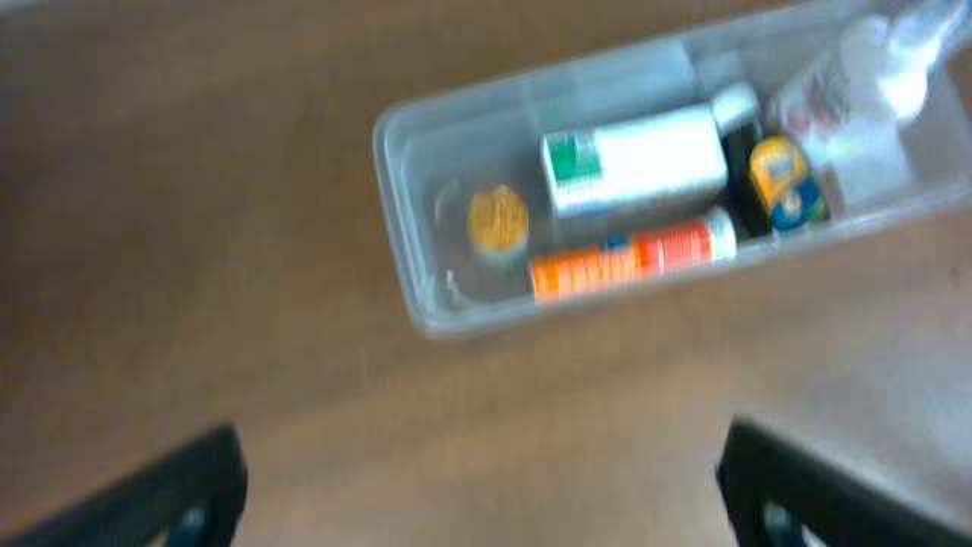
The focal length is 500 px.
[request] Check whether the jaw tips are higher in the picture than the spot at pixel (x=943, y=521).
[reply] yes
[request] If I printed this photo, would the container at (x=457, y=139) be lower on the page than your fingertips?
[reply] no
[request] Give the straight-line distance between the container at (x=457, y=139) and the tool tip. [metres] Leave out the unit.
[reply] 0.263
